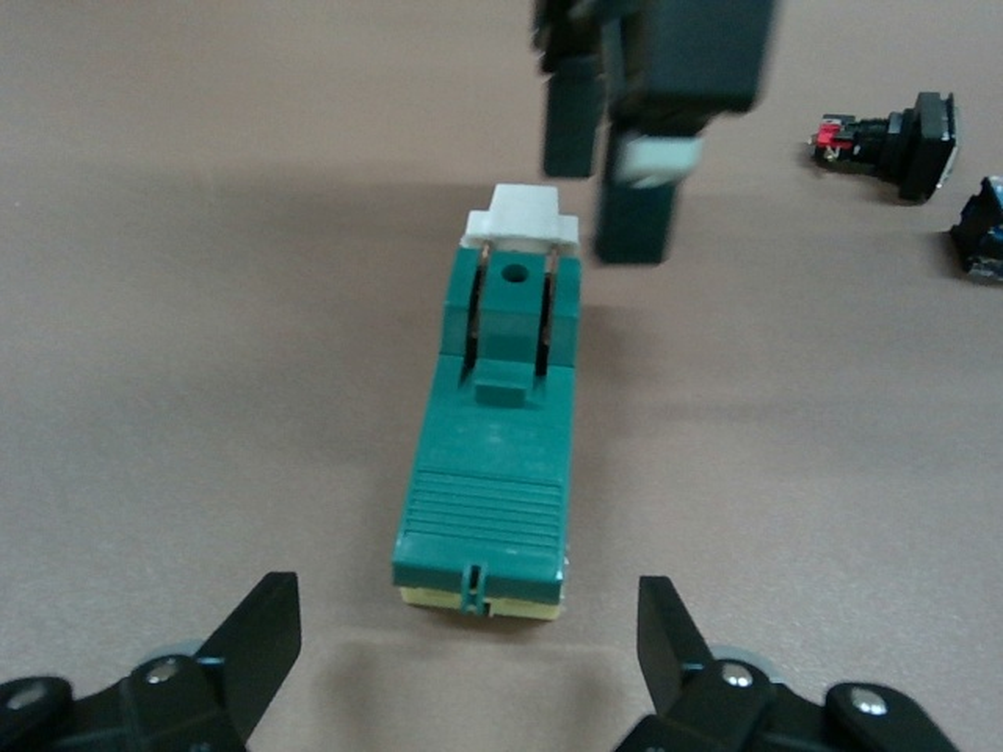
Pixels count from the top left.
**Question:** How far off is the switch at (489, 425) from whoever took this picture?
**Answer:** 17.4 centimeters.

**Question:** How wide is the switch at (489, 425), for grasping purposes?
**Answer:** 4.2 centimeters.

